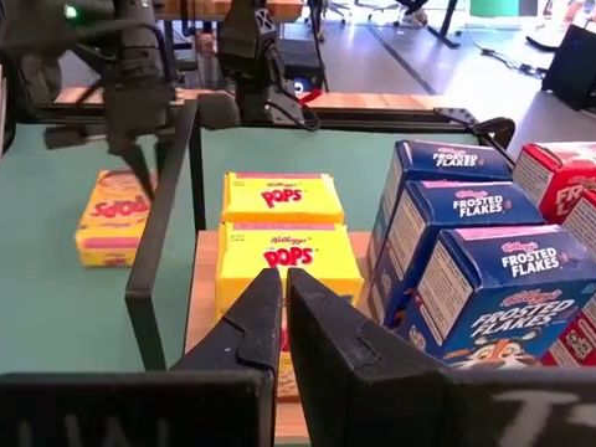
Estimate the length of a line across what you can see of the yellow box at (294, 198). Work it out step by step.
Actual size ≈ 6.7 cm
Edges: (224, 198), (338, 198)
Size in pixels = 338 - 224 = 114 px
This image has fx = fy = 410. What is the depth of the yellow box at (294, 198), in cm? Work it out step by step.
Distance = focal length × actual size / size in pixels = 410 × 6.7 / 114 = 24.1 cm
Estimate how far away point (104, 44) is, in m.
0.35
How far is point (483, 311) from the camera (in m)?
0.20
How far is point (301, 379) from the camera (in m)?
0.09
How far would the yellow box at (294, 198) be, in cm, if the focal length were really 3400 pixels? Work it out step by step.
Distance = focal length × actual size / size in pixels = 3400 × 6.7 / 114 = 199.8 cm
